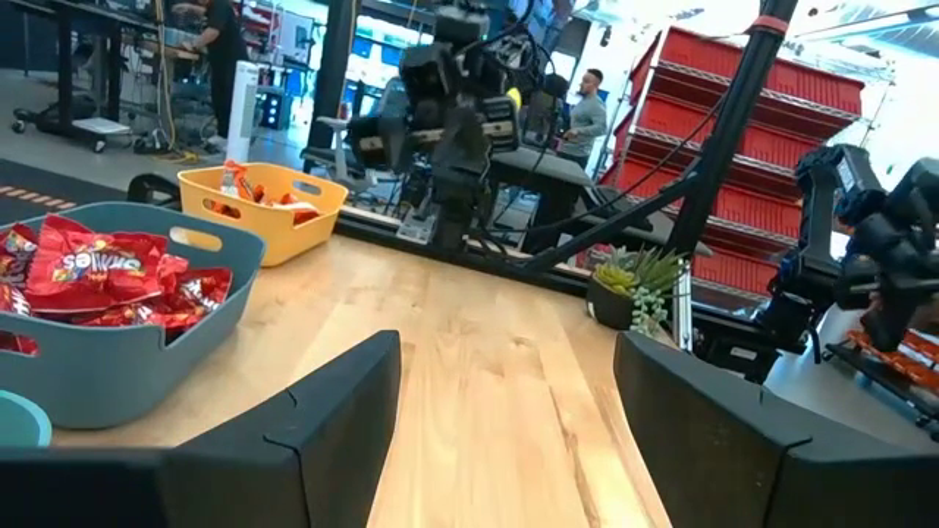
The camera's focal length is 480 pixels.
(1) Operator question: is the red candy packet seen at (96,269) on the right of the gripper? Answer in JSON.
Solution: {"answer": false}
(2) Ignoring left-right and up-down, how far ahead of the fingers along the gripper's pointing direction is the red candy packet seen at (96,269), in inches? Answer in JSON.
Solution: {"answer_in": 8.4}
